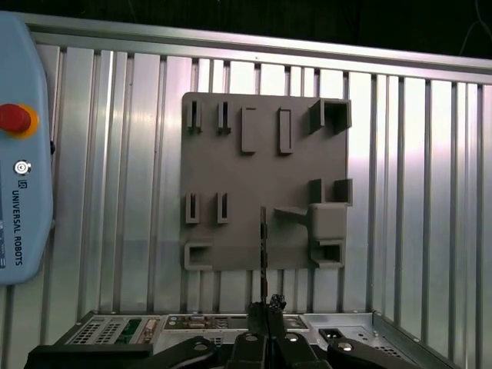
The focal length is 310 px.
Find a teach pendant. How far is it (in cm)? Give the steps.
Location: (23, 154)
Edges: (26, 27), (26, 280)
Size in the image = 280 - 27 = 253 px
True size: about 27.4 cm
Distance = focal length * true size / size in the image = 310 * 27.4 / 253 = 33.6 cm
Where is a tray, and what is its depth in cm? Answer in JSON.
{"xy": [261, 161], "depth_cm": 37.7}
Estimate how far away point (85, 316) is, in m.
0.34
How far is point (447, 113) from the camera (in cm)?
41.4
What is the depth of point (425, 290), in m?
0.40
